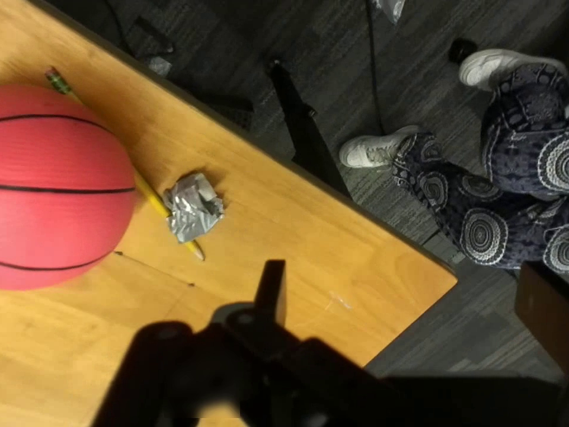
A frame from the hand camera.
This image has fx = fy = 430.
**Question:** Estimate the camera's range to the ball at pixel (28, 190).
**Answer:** 23.8 cm

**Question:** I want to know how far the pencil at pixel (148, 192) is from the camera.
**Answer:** 34.6 cm

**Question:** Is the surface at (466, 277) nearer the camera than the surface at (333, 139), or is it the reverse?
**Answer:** The surface at (333, 139)

